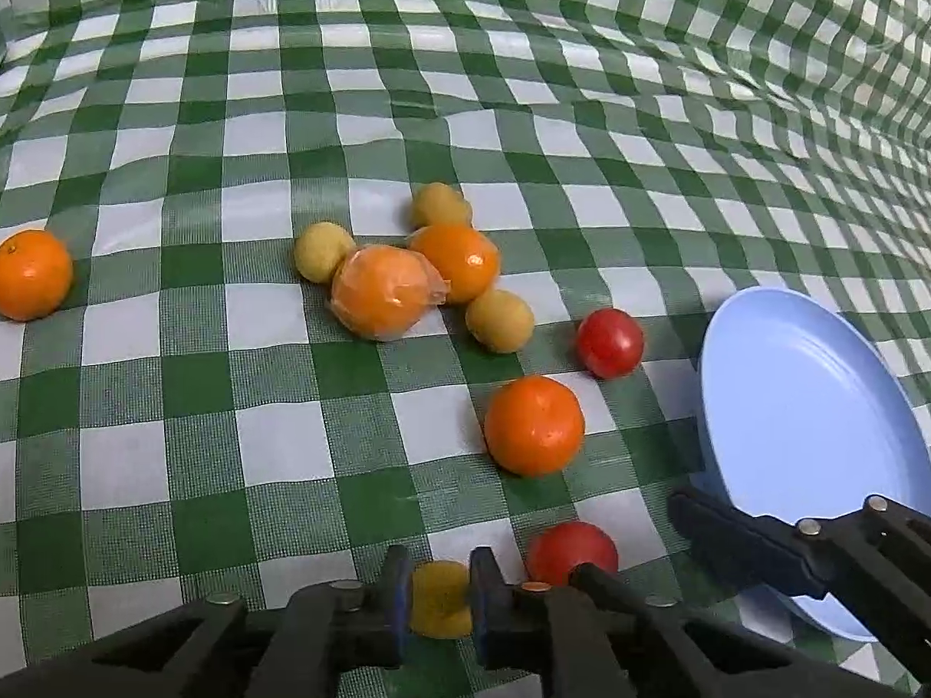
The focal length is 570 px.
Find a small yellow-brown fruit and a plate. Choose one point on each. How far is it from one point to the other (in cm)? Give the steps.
Small yellow-brown fruit: pixel (498, 319), depth ≈ 23.9 cm
Plate: pixel (809, 426), depth ≈ 27.4 cm
Difference in the image plane ≈ 18.9 cm
Depth difference = 27.4 - 23.9 = 3.5 cm
Total distance = √(difference in the image plane² + depth difference²) = √(18.9² + 3.5²) = 19.2 cm
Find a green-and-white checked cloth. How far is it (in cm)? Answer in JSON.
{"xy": [672, 108], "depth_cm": 38.3}
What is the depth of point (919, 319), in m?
0.377
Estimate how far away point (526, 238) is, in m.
0.284
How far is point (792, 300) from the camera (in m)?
0.288
